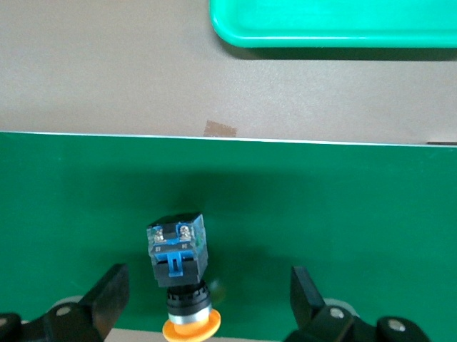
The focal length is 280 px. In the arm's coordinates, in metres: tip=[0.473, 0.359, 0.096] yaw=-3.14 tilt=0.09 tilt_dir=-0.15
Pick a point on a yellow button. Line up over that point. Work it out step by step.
Yellow button: at (178, 271)
Spot straight below the gripper: (219, 250)
Gap right in the image ≈ -0.019 m
Gap up in the image ≈ 0.004 m
Image right, in the arm's axes = (cos(yaw), sin(yaw)) = (cos(-3.14), sin(-3.14)) = (-1.000, -0.002)
Image up, in the arm's axes = (-sin(yaw), cos(yaw)) = (0.002, -1.000)
Move = gap right × image right + gap up × image up = -0.019 × (-1.000, -0.002) + 0.004 × (0.002, -1.000) = (0.019, -0.004) m
New position = tip + move = (0.473, 0.359) + (0.019, -0.004) = (0.492, 0.355) m
Length of the move = √(0.019² + (-0.004)²) = 0.019 m
Lined up to begin with (within 0.02 m)? 0.019 < 0.02, so yes
